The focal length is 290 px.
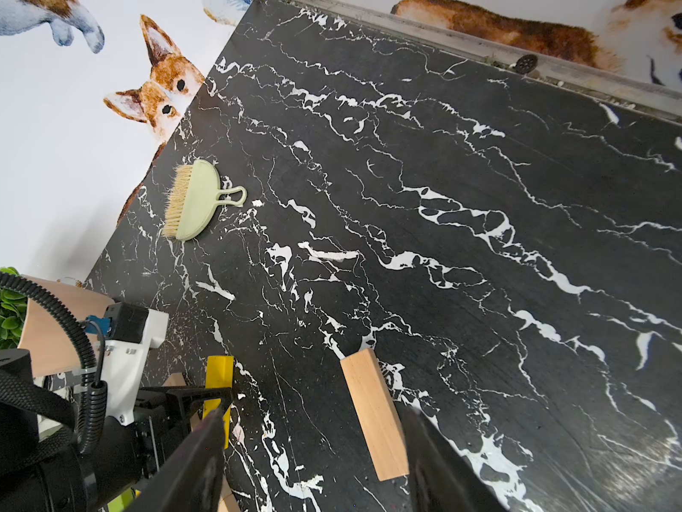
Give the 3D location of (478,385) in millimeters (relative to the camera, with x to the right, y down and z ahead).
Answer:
(103, 92, 225)

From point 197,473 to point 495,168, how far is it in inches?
10.81

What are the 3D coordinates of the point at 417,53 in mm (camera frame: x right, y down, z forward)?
(78, -197, 310)

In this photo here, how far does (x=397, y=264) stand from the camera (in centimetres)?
27.1

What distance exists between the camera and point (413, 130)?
0.962 feet

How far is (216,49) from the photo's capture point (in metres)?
0.50

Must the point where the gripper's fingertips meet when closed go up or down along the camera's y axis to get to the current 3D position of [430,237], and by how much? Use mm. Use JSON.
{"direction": "up", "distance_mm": 67}

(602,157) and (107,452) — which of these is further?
(602,157)

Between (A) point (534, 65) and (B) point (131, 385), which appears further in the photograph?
(A) point (534, 65)

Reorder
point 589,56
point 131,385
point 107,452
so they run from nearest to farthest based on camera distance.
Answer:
point 107,452 < point 131,385 < point 589,56

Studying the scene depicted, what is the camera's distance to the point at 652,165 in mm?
213

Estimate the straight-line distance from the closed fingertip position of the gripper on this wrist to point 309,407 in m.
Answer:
0.20

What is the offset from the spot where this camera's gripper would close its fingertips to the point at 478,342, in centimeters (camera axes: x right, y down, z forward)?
(11.3, 1.1, 13.7)

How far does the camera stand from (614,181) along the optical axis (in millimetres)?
219

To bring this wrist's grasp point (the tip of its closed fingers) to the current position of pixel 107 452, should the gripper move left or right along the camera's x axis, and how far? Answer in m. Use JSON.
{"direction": "left", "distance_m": 0.161}

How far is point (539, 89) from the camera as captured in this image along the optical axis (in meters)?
0.25

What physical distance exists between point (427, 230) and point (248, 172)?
9.95 inches

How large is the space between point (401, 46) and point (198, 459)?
0.38m

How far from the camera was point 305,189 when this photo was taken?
0.34 m

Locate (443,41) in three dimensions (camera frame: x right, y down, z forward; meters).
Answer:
(0.120, -0.239, 0.356)

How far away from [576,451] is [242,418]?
0.936 feet

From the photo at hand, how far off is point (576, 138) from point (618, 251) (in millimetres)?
84

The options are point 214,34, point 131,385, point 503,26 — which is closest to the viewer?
point 131,385

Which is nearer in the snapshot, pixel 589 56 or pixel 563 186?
pixel 563 186

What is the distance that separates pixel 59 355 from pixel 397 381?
457mm

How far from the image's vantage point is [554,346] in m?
0.21

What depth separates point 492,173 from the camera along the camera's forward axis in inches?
9.97
